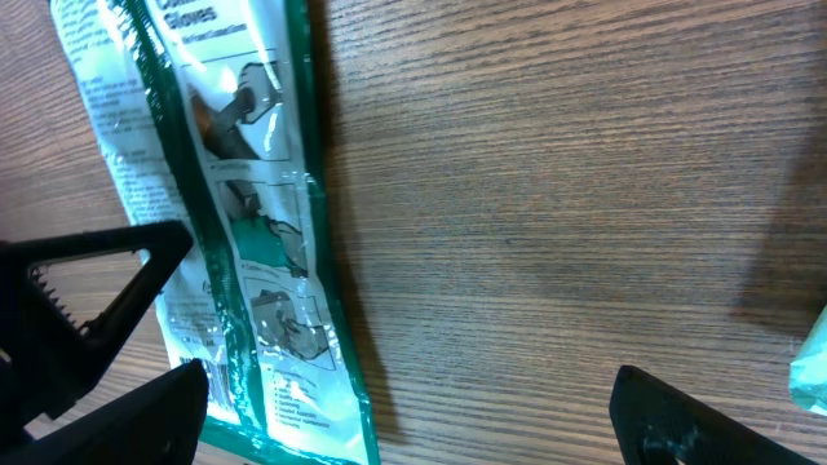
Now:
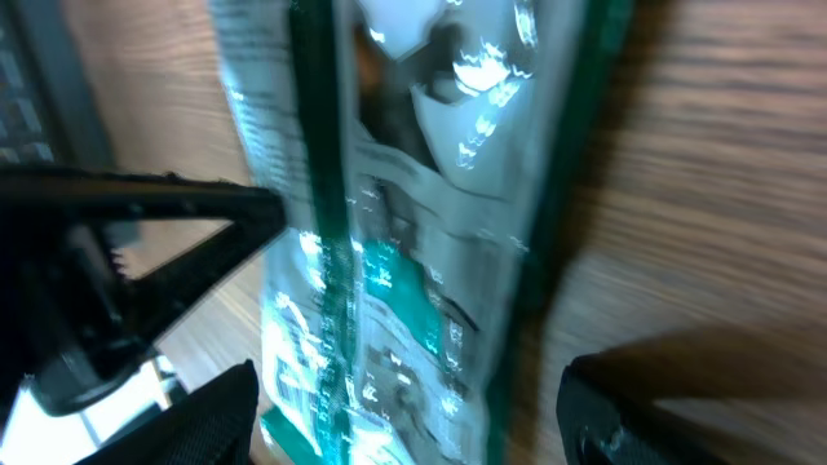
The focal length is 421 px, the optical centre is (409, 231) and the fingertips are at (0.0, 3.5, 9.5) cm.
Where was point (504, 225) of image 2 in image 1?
[293, 169]
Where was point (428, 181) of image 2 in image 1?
[254, 166]
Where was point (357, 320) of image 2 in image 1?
[239, 285]
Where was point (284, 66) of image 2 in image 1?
[152, 129]
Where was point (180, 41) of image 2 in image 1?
[45, 144]
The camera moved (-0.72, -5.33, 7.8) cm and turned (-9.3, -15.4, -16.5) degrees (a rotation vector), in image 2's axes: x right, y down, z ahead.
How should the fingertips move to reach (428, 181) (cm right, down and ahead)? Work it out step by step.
In image 1: (254, 166)
Lens distortion: small
With the camera's turn undone = (254, 166) rotated by (9.3, 15.4, 16.5) degrees = (402, 74)
Parallax in y = 74 - 181 = -107 px
Pixels from centre = 74 - 231 = -157 px
Depth = (focal length * move down - pixels from centre * move ahead) / parallax = (421 * (-5.33) - (-157) * 7.8) / (-107) = (-2243.93 - (-1224.6)) / (-107) = -1019.33 / (-107) = 9.5 cm
Right of the camera = (x - centre x) * depth / focal length = (428 - 409) * 9.5 / 421 = 0.4 cm
Down from the camera = (y - centre y) * depth / focal length = (181 - 231) * 9.5 / 421 = -1.1 cm
From the fingertips = (right, down, depth) - fingertips = (0.4, -1.1, 9.5) - (0.0, 3.5, 9.5) = (0.4, -4.6, 0.0) cm
Between the fingers? no
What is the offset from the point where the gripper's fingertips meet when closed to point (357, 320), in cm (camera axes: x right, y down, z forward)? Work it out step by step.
In image 1: (239, 285)
Lens distortion: small
With the camera's turn undone = (239, 285) rotated by (9.3, 15.4, 16.5) degrees = (361, 184)
Parallax in y = 184 - 320 = -136 px
Pixels from centre = 184 - 231 = -47 px
Depth = (focal length * move down - pixels from centre * move ahead) / parallax = (421 * (-5.33) - (-47) * 7.8) / (-136) = (-2243.93 - (-366.6)) / (-136) = -1877.33 / (-136) = 13.8 cm
Right of the camera = (x - centre x) * depth / focal length = (357 - 409) * 13.8 / 421 = -1.7 cm
Down from the camera = (y - centre y) * depth / focal length = (320 - 231) * 13.8 / 421 = 2.9 cm
From the fingertips = (right, down, depth) - fingertips = (-1.7, 2.9, 13.8) - (0.0, 3.5, 9.5) = (-1.7, -0.6, 4.3) cm
Between the fingers? no
